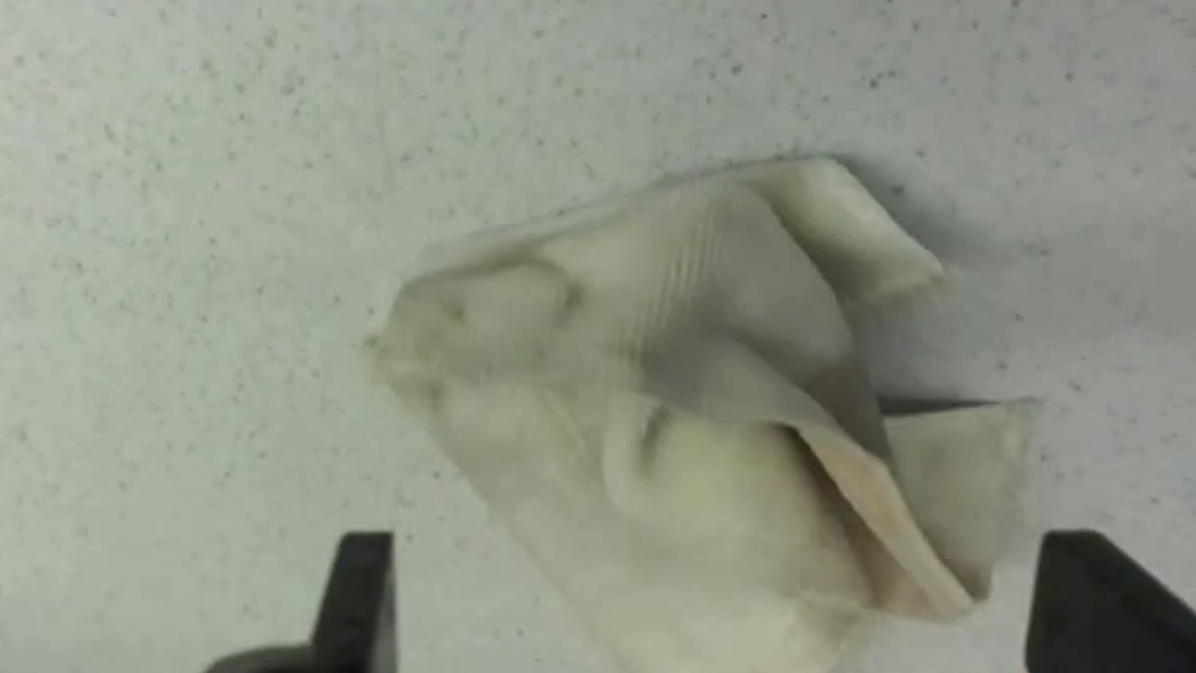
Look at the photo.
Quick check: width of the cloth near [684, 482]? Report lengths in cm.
Approximately 14.3 cm.
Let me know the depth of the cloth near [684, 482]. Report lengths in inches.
Approximately 11.1 in.
